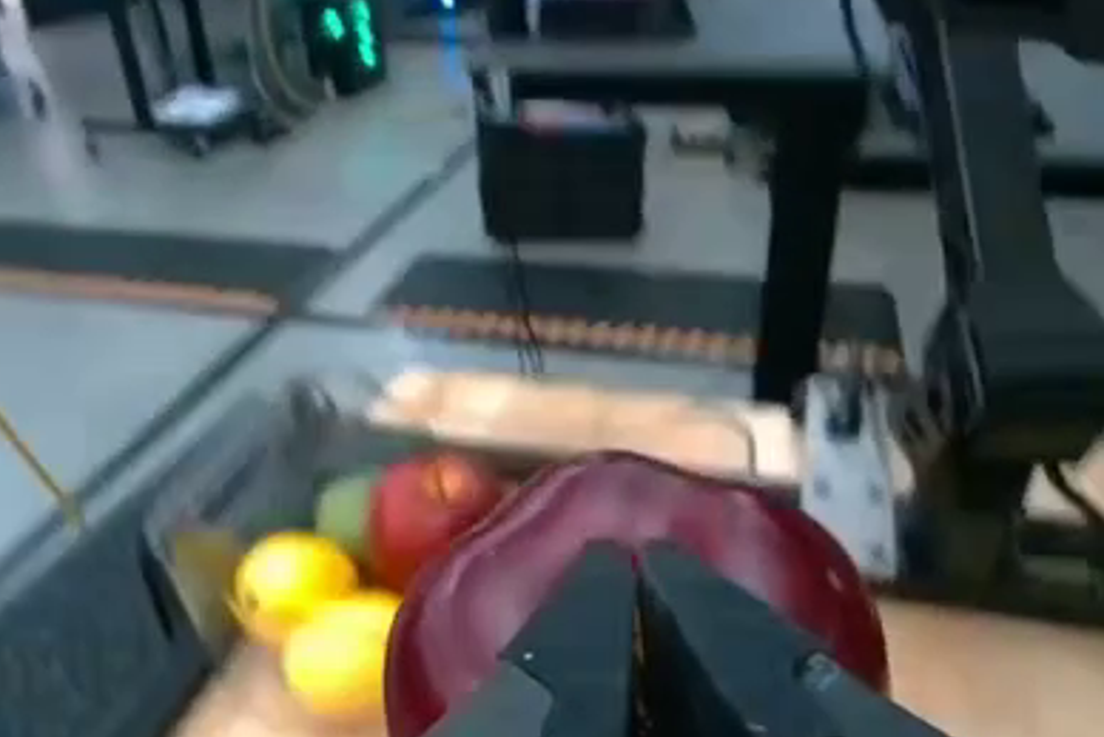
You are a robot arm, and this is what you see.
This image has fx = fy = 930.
Q1. Would turning the camera left swing it toward or away from the lemon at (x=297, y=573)?
A1. toward

Q2. Which side edge of the image does the red pepper at (x=607, y=496) fail to be nearer to than the lemon, right or left?
A2. left

Q3. In a camera coordinate system whose z axis points into the scene, would the red pepper at (x=607, y=496) sit at a lower z than the lemon?
A3. yes

Q4. Would `dist(the red pepper at (x=607, y=496)) > dist(the lemon)` evaluate to true, with dist measured from the camera?
A4. no

